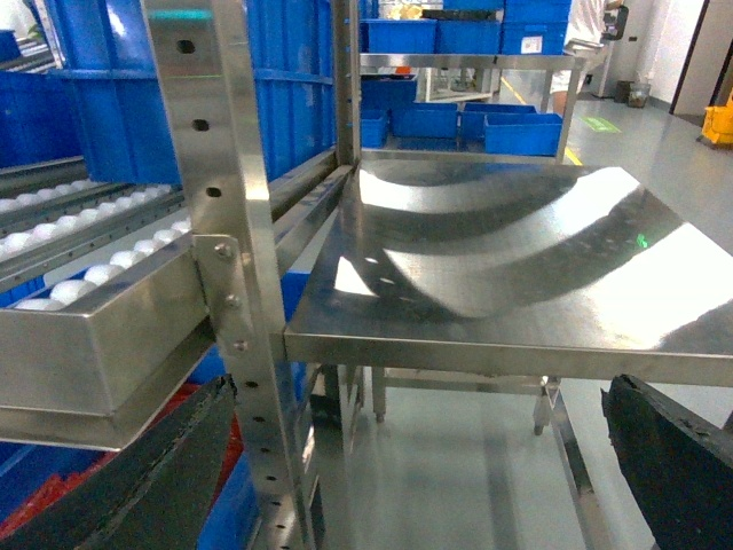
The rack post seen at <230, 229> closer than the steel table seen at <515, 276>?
yep
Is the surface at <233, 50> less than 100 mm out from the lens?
nope
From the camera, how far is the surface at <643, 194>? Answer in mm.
808
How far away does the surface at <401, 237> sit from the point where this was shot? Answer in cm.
66.3
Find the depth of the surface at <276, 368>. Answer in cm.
44.3
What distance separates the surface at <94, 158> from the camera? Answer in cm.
74.4
